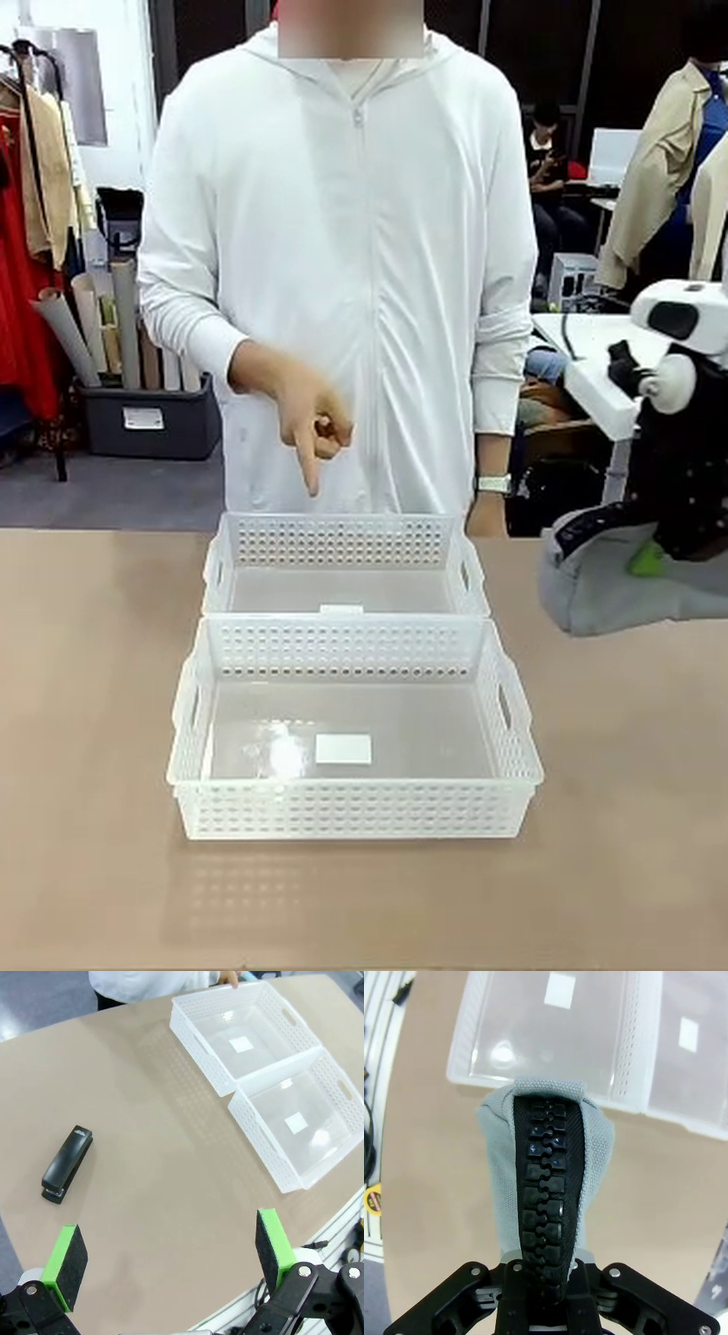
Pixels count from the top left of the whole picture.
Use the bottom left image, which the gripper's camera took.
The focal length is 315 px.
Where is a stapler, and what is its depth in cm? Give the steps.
Pixel: (67, 1164)
Endpoints: (47, 1198), (83, 1128)
Size in pixels = √((83 − 47)² + (1198 − 1128)²) = 79 px
True size ≈ 11.9 cm
Depth = focal length × true size ÷ size in pixels = 315 × 11.9 ÷ 79 = 47.4 cm
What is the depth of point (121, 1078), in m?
0.57
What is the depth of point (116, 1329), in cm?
39.9
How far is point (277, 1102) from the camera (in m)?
0.60
